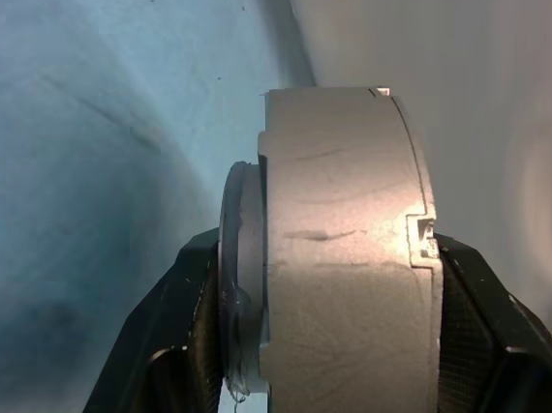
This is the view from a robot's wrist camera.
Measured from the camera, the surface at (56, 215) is 4 inches away.
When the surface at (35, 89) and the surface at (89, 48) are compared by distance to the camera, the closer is the surface at (35, 89).
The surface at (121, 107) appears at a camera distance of 5 inches.
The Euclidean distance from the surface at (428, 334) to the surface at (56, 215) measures 4 inches.
